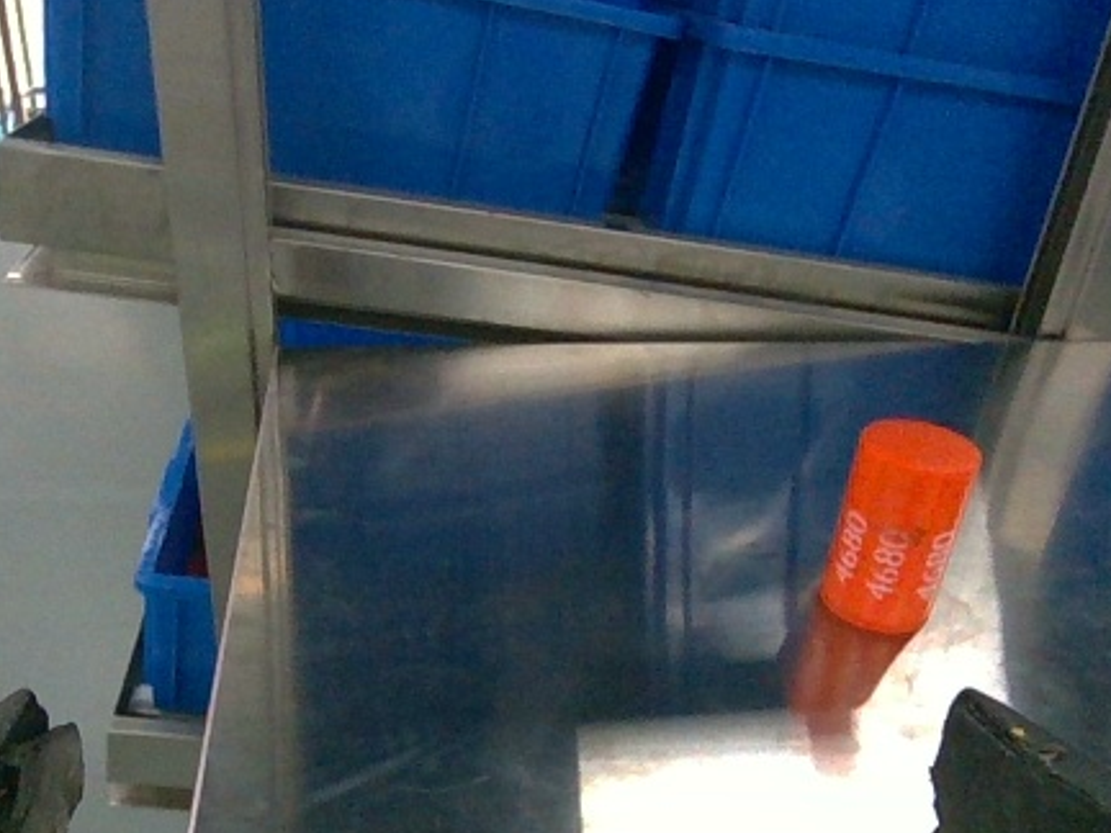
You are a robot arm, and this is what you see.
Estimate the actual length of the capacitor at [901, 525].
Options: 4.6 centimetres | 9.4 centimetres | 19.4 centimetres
9.4 centimetres
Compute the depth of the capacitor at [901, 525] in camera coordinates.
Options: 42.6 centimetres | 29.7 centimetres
42.6 centimetres
